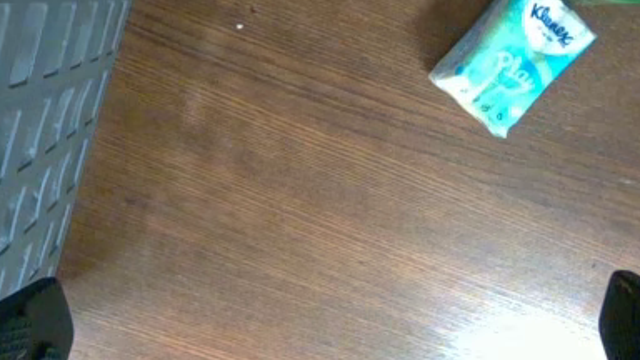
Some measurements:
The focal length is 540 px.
From this vantage point, how far off is the mint-green packet in mm? Leave out the unit.
276
Can the hand, opened 33 mm, get around the mint-green packet? True or false?
false
What's the span of the mint-green packet along its longest direction in mm? Leave out the unit.
73
